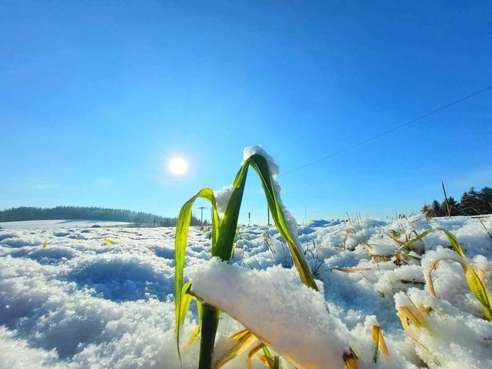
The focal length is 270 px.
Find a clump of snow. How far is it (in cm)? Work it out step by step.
Pixel: (276, 188)
Edges: (255, 146), (301, 250)
Span in pixels = √((301 − 255)² + (250 − 146)²) = 114 px
Real span ≈ 8.0 cm
Depth = focal length × real span ÷ span in pixels = 270 × 8.0 ÷ 114 = 18.9 cm
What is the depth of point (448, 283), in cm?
25.9
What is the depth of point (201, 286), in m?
0.14
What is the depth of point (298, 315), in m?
0.14
